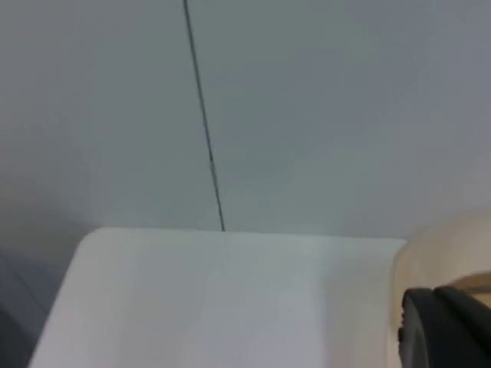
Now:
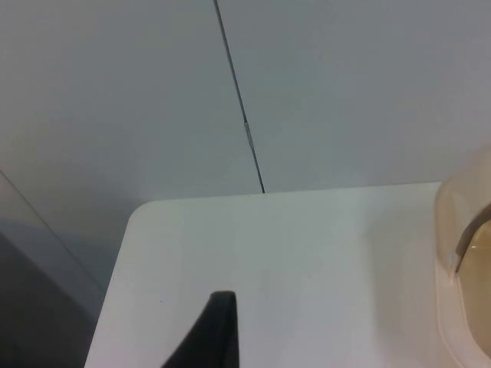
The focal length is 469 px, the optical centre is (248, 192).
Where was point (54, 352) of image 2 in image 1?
out of view
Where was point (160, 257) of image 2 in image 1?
[107, 290]
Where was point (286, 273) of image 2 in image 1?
[238, 318]
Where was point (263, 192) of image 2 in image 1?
[222, 230]
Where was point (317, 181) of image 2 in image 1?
[277, 223]
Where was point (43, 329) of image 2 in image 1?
out of view
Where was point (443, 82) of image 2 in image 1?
[408, 140]
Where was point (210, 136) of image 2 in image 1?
[171, 170]
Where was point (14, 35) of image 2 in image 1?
out of view
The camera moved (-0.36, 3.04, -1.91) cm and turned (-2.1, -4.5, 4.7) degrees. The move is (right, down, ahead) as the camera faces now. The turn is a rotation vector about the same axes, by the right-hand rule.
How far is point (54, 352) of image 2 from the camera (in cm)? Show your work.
In image 1: out of view, so can't triangulate
Estimated depth ≈ 130.7 cm
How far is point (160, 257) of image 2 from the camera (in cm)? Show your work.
In image 1: (107, 290)
Lens distortion: small
Corrected for the turn = (107, 290) rotated by (2.1, 4.5, -4.7) degrees = (155, 280)
Shift in y = 280 − 257 = 23 px
Pixels from centre = 280 − 192 = 88 px
Depth = (focal length × move down − pixels from centre × move ahead) / shift = (469 × 3.04 − 88 × (-1.91)) / 23 = (1425.76 − (-168.08)) / 23 = 1593.84 / 23 = 69.3 cm
